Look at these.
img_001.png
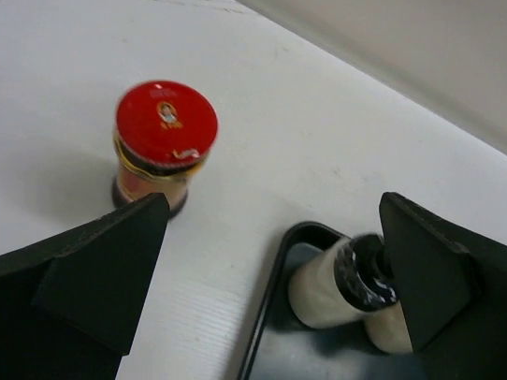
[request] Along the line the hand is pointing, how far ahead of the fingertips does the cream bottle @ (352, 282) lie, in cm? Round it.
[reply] 2 centimetres
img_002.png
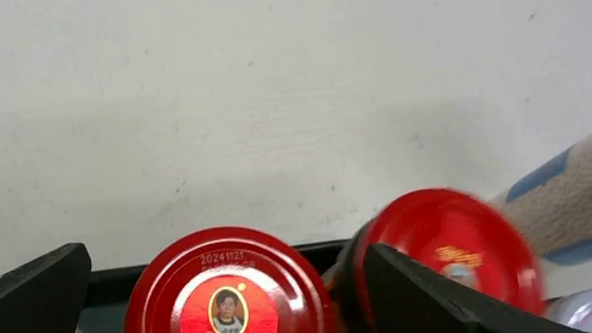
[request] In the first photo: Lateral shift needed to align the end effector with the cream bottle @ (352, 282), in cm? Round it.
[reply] 6 centimetres right
